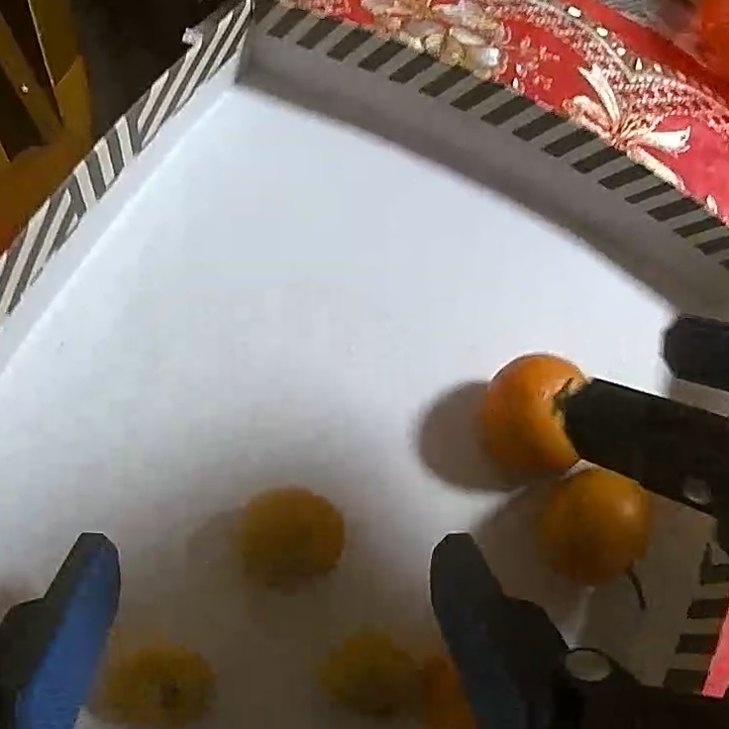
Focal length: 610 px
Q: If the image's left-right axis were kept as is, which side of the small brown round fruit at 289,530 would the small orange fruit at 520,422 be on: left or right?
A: right
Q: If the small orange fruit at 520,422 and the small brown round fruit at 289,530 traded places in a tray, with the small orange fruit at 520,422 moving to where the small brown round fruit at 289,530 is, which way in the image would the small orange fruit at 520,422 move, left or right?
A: left
